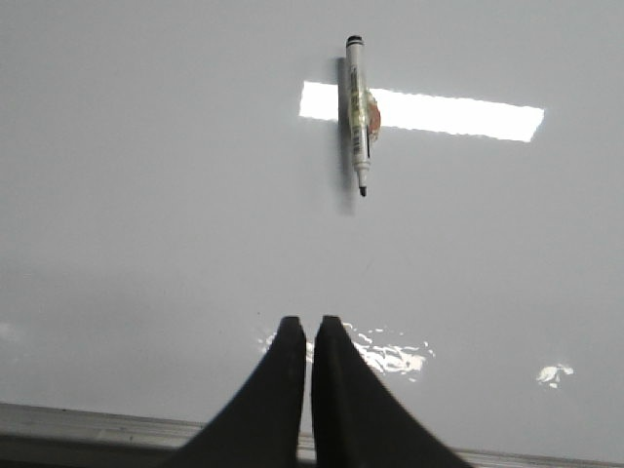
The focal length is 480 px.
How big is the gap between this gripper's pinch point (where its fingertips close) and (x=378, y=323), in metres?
0.28

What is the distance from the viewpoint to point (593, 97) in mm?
451

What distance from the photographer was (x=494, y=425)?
0.38m

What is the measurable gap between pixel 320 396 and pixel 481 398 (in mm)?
331

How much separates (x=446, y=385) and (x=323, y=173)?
0.20 meters

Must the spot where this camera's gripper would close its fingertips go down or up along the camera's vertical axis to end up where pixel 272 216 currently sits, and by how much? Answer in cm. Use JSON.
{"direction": "up", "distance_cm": 3.1}

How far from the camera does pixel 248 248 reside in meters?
0.38

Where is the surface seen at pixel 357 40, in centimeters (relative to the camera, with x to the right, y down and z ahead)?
(3.7, -14.6, 40.5)

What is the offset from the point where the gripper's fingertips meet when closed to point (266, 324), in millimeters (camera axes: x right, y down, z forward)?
(-35, 51, 251)

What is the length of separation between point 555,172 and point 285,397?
42.0 centimetres

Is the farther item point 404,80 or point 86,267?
point 404,80

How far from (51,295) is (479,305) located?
32.6cm

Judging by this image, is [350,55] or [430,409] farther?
[350,55]

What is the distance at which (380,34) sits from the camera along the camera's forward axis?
0.44 metres

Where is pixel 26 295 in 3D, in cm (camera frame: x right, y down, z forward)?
(-20.1, 5.7, 34.2)

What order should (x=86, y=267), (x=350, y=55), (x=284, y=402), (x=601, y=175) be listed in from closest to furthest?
1. (x=284, y=402)
2. (x=86, y=267)
3. (x=350, y=55)
4. (x=601, y=175)

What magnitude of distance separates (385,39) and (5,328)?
1.242 feet

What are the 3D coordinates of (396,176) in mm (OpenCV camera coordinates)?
(71, -32, 410)

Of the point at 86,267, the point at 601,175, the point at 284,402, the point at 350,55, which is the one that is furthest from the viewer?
the point at 601,175

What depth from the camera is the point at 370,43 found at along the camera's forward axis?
0.43 meters

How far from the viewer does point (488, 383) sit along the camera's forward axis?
385 mm

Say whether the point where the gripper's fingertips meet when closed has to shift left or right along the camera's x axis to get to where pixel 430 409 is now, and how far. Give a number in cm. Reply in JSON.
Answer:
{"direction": "right", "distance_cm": 9.1}

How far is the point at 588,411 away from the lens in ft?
1.29

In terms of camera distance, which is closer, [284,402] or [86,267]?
[284,402]

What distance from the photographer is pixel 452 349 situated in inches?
15.17

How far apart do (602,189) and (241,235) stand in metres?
0.32

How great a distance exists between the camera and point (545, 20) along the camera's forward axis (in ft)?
1.52
